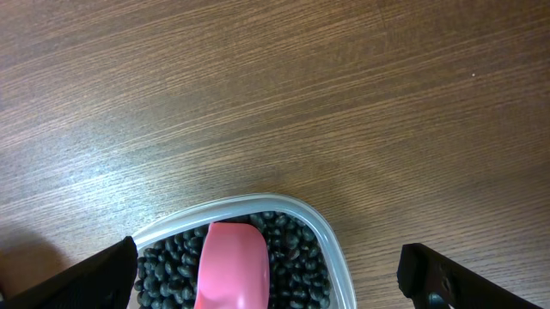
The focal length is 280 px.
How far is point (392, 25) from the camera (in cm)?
22.9
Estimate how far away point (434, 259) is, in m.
0.080
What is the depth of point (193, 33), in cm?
25.3
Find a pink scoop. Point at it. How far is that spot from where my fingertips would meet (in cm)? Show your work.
Where the fingertips would meet: at (271, 256), depth: about 9.5 cm
Pink scoop: at (234, 265), depth: about 16.7 cm
Forward = object depth - fingertip depth = 16.7 - 9.5 = 7.2 cm
Right of the fingertips: about -2.3 cm
Down from the fingertips: about 3.3 cm
Straight-line distance = sqrt(forward^2 + right^2 + down^2) = sqrt(7.2^2 + (-2.3)^2 + 3.3^2) = 8.2 cm
